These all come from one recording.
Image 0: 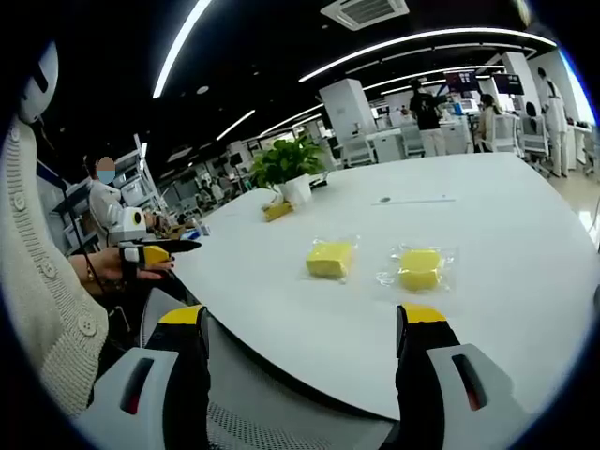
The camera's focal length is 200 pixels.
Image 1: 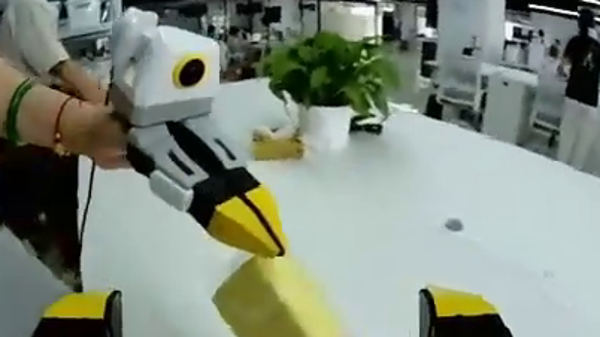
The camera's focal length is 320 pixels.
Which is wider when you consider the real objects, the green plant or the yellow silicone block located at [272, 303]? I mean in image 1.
The green plant
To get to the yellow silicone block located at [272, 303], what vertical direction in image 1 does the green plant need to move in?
Down
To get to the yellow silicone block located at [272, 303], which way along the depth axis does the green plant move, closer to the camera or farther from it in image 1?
Closer
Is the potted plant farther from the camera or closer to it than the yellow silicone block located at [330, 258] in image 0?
Farther
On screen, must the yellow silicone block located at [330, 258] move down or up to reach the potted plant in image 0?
Up
